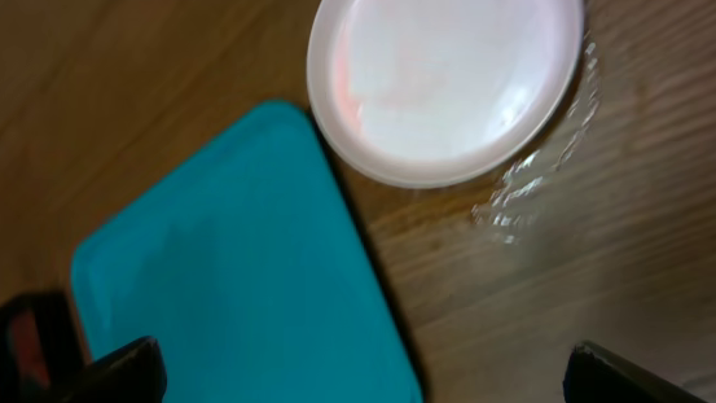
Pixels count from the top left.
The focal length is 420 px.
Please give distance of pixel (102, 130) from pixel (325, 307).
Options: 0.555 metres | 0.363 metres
0.363 metres
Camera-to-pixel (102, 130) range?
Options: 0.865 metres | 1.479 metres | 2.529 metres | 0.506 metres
0.506 metres
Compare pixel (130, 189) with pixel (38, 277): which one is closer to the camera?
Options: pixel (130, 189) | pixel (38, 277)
pixel (130, 189)
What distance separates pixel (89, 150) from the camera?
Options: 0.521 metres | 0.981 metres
0.521 metres
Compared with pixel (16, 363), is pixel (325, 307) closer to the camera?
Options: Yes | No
Yes
